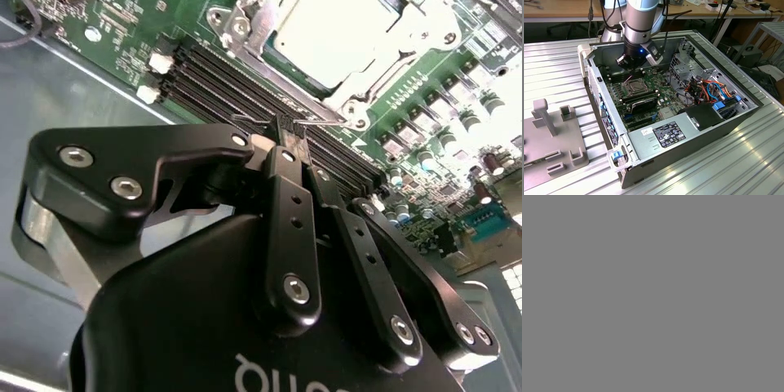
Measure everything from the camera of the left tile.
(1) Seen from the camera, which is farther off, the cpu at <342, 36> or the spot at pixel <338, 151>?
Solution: the spot at pixel <338, 151>
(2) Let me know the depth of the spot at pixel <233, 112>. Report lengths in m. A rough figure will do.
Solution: 0.19 m
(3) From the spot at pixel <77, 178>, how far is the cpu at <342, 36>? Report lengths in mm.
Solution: 132 mm
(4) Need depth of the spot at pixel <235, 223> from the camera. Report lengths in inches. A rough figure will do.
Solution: 4 in
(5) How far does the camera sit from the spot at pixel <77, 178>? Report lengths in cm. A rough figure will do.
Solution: 7 cm
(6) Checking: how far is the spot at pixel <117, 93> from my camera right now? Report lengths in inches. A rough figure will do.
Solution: 7 in
